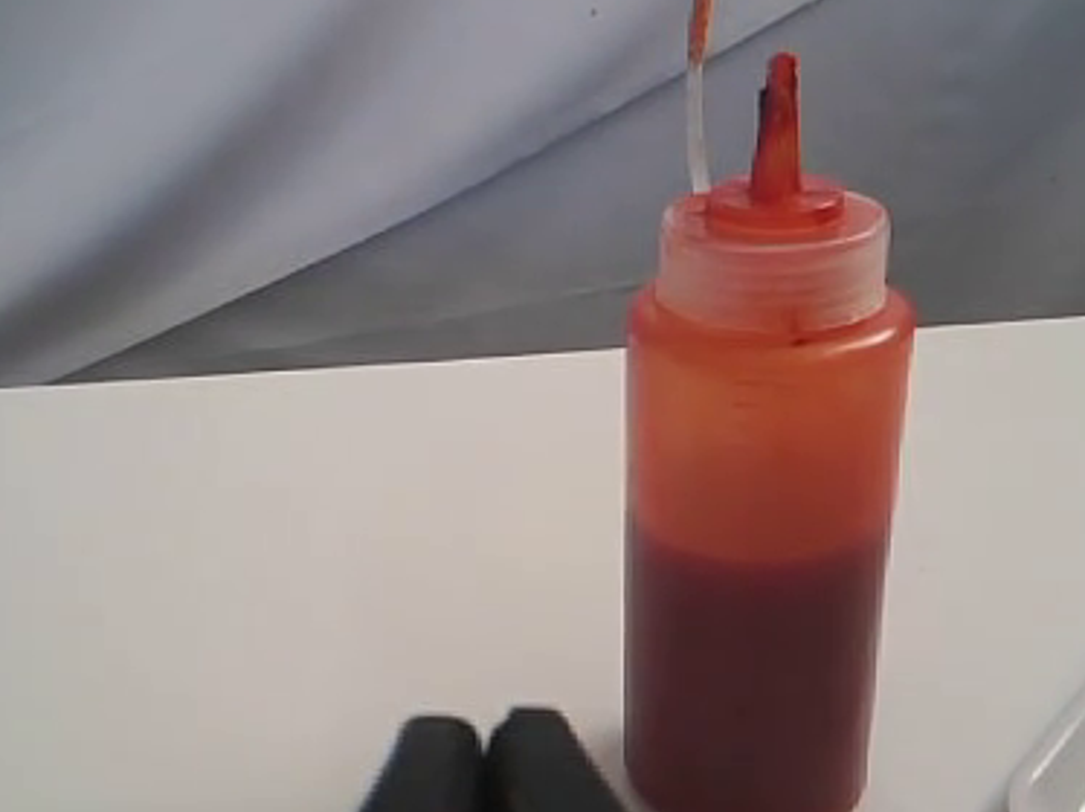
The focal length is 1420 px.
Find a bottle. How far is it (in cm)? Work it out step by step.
Pixel: (770, 326)
Edge pixels: (629, 436), (897, 464)
Span in the image = √((897 − 629)² + (464 − 436)²) = 269 px
True span ≈ 6.7 cm
Distance from the camera = focal length × true span / span in the image = 1420 × 6.7 / 269 = 35.4 cm
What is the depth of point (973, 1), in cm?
116.6
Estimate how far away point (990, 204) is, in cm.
125.7
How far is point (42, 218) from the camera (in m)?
1.199
